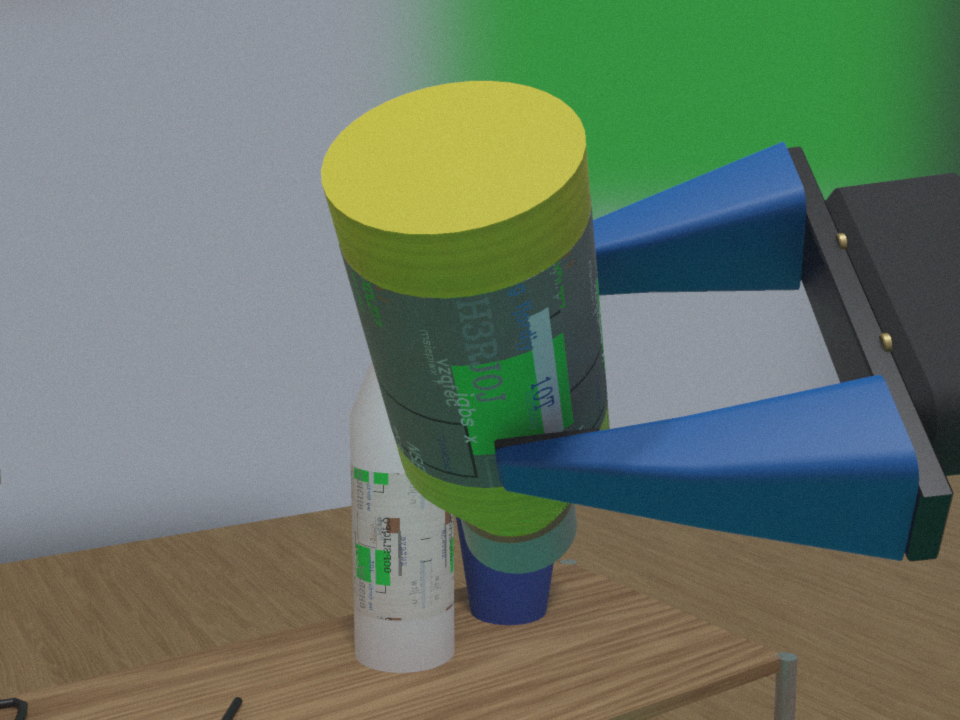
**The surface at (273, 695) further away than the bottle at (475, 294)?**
Yep.

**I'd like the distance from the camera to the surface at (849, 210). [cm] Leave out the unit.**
25.8

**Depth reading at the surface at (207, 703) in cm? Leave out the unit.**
76.5

